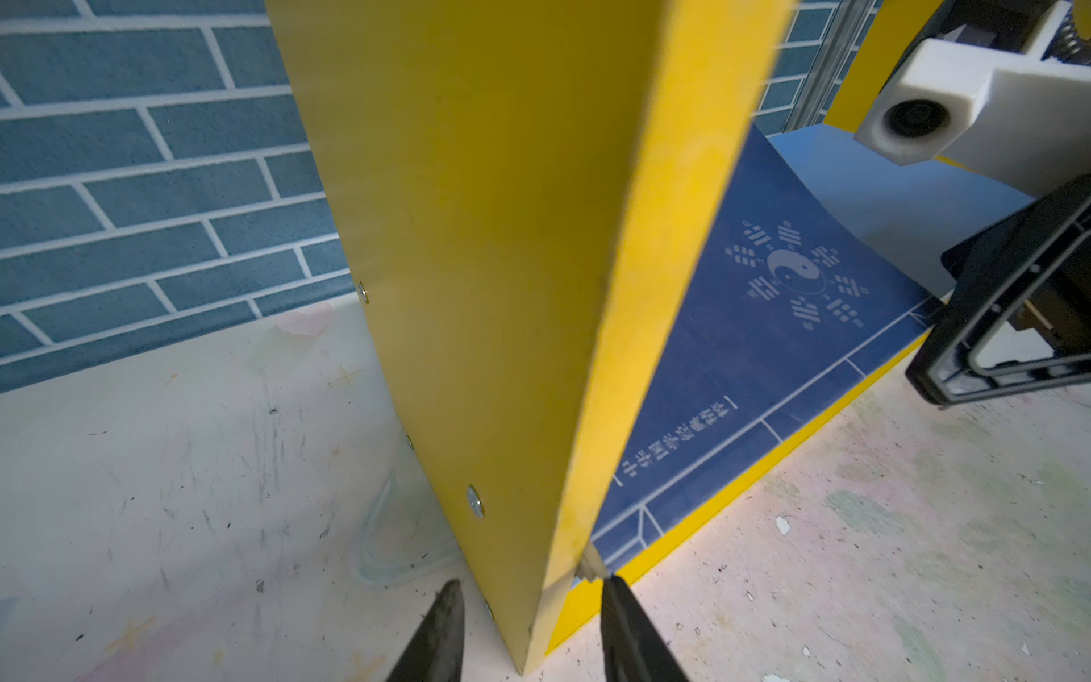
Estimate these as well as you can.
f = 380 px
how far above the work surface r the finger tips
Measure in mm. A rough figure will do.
162 mm

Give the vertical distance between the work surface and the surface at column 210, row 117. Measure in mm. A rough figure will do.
160 mm

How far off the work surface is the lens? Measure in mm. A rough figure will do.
266 mm

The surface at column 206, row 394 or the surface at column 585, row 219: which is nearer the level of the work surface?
the surface at column 206, row 394

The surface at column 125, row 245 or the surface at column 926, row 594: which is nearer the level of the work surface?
the surface at column 926, row 594

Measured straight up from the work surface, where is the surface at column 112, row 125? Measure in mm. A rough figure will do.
161 mm

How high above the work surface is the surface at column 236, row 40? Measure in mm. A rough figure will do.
203 mm

